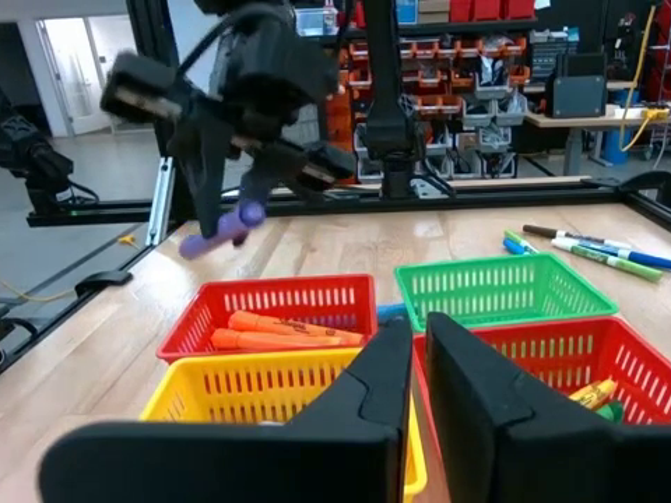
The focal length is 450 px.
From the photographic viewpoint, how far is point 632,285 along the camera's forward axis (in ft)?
1.496

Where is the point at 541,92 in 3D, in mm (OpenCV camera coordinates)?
(1028, -791, 2208)

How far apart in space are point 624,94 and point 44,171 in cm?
301.0

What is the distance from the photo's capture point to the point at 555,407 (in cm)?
6.1

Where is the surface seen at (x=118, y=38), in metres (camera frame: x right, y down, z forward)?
(-2.104, -2.073, 4.601)

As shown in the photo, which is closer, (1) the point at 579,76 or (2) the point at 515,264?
(2) the point at 515,264

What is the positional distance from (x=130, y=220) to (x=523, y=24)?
1.984 meters

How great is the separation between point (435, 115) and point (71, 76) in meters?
3.993

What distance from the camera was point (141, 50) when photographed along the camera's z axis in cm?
71.2

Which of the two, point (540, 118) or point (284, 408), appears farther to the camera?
point (540, 118)

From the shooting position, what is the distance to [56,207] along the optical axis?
845mm

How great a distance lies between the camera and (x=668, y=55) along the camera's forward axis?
321.4 centimetres

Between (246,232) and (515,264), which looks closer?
(246,232)

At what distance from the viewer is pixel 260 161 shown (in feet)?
1.145

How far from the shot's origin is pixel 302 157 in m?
0.355

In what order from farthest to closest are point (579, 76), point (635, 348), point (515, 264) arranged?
1. point (579, 76)
2. point (515, 264)
3. point (635, 348)

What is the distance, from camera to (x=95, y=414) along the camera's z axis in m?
0.351

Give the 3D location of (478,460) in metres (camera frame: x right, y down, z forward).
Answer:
(0.021, 0.031, 0.067)

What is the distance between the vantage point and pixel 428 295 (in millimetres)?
418

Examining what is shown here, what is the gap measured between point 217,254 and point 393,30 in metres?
0.393

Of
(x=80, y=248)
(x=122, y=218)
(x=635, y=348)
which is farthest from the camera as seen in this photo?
(x=80, y=248)

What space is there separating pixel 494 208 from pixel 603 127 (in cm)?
164.6

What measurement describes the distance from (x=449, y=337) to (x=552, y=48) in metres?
2.537
